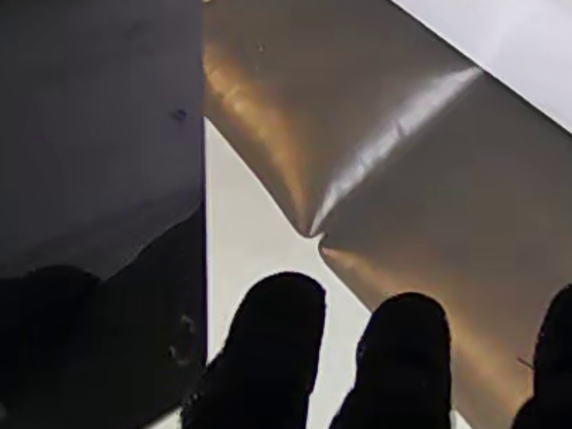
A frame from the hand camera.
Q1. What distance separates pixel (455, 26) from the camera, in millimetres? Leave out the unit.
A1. 514

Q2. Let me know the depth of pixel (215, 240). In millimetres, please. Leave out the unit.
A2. 594

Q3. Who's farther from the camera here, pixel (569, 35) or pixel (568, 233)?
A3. pixel (568, 233)

